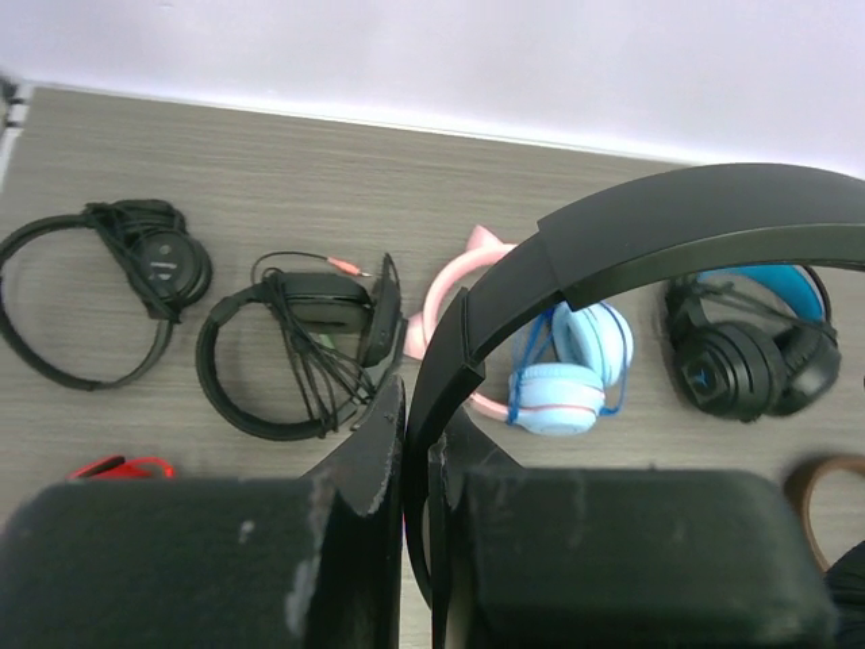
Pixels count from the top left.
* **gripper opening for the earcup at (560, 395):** 3.0 inches
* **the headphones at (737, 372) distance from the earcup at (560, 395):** 6.7 inches
